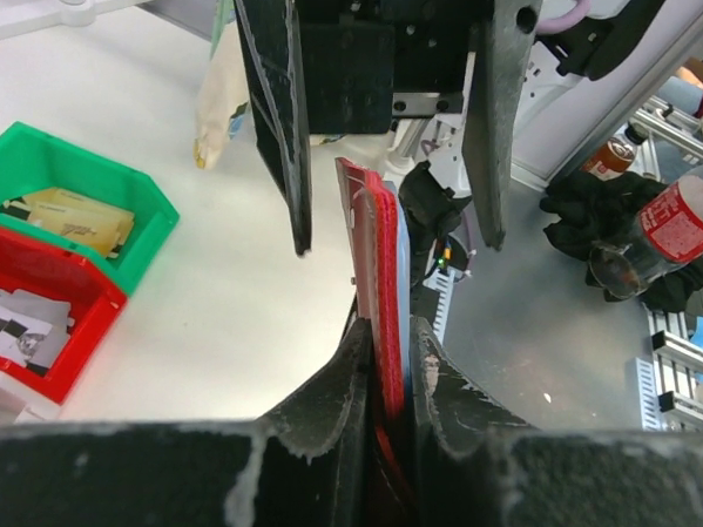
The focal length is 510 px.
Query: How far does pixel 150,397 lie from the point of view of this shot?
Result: 52.8 cm
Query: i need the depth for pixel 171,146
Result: 70.6 cm
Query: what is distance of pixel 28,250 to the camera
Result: 49.9 cm
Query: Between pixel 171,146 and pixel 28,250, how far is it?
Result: 26.0 cm
